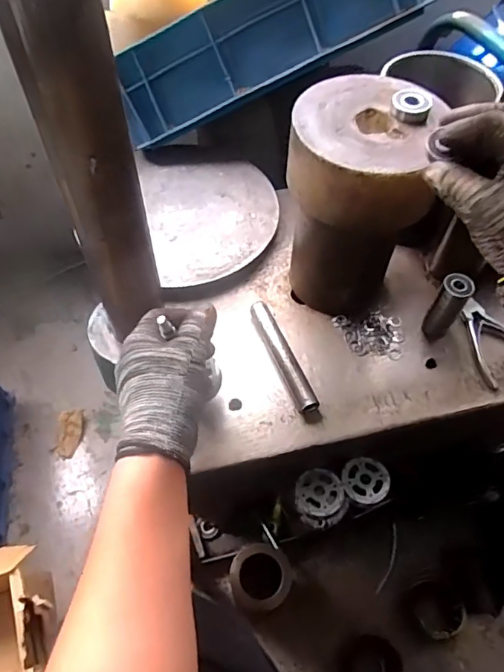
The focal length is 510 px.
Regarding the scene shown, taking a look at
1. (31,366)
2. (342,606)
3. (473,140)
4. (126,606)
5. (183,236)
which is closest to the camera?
(126,606)

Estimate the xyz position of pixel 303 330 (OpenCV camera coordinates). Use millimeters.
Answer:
(60, -6, 595)

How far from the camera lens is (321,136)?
1.458 ft

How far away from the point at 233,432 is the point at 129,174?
267 mm

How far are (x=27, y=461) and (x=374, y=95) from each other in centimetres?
84.0

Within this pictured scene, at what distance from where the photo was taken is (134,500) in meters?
0.350

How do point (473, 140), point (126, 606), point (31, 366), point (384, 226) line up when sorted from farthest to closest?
1. point (31, 366)
2. point (384, 226)
3. point (473, 140)
4. point (126, 606)

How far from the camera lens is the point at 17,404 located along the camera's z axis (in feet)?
3.294

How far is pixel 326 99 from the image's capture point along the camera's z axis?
0.482 meters

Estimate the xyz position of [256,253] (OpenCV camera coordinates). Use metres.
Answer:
(0.006, -0.102, 0.638)

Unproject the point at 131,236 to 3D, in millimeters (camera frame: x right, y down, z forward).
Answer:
(-111, -91, 471)

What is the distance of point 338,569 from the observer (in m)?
0.834

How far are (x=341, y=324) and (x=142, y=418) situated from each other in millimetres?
299

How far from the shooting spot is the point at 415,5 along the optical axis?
0.642 metres

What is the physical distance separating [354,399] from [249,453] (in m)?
0.127

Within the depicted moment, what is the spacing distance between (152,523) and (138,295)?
9.53 inches

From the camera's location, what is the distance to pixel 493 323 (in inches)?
23.39

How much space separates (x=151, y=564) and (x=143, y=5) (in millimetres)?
723

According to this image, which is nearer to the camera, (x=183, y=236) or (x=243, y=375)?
(x=243, y=375)

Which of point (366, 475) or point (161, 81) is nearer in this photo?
point (366, 475)

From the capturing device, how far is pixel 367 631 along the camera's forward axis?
2.611ft

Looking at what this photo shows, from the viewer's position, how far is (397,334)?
592 millimetres

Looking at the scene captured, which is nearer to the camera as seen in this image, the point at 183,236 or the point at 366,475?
the point at 366,475
